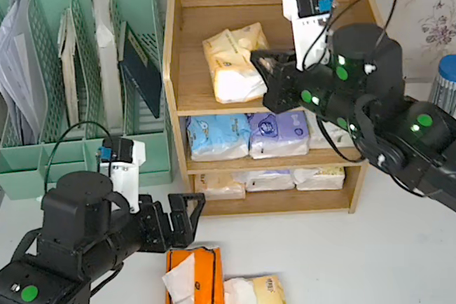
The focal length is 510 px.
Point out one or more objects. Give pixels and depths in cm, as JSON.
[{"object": "white-blue tissue pack bottom shelf", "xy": [272, 179], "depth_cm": 97.9}]
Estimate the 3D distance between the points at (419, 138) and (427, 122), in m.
0.024
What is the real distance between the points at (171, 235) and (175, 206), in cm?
3.6
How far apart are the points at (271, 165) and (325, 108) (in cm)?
30.1
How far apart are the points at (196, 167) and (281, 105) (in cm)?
29.6
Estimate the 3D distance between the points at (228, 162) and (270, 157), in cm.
7.2
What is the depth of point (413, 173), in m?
0.510
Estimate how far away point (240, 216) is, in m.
0.999
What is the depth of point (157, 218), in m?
0.614
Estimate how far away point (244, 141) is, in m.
0.851
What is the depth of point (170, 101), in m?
0.729
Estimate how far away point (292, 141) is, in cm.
84.3
